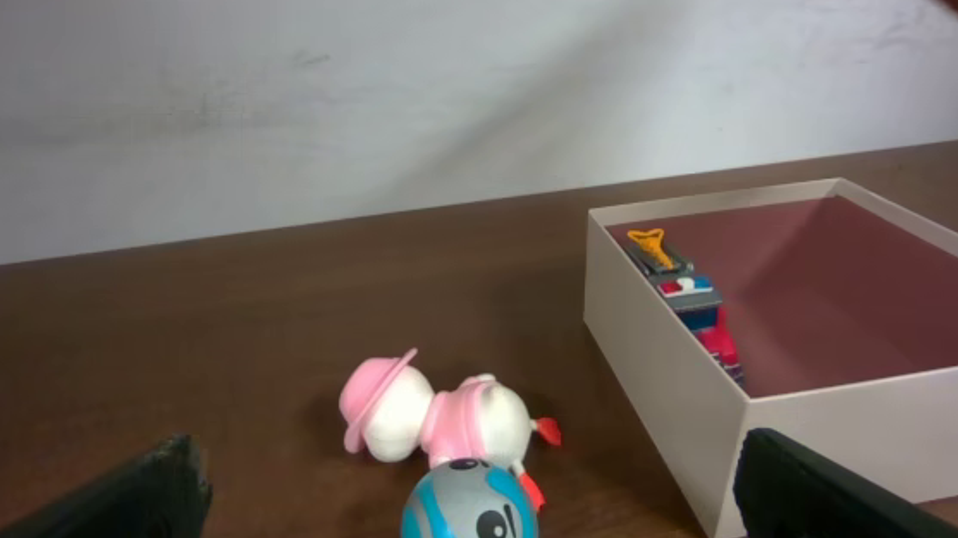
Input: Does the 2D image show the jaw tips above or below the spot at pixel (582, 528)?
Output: In the 2D image, the jaw tips are above the spot at pixel (582, 528).
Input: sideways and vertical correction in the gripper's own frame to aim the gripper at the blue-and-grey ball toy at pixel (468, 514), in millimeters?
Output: Shift 3 mm to the left and 113 mm down.
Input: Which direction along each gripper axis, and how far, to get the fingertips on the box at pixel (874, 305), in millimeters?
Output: In gripper coordinates, the offset from the fingertips to the box at pixel (874, 305) is 268 mm to the right, 117 mm down and 253 mm forward.
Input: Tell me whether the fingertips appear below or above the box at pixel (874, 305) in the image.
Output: The fingertips appear below the box at pixel (874, 305) in the image.
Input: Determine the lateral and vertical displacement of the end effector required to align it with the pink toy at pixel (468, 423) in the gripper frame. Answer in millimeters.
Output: Aligning the claw with the pink toy at pixel (468, 423) in gripper coordinates takes 4 mm to the left and 126 mm down.
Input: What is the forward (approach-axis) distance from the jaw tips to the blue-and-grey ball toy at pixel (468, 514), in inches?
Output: 3.3 in forward.
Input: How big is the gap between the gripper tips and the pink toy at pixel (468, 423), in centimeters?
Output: The gap is 19.5 cm.
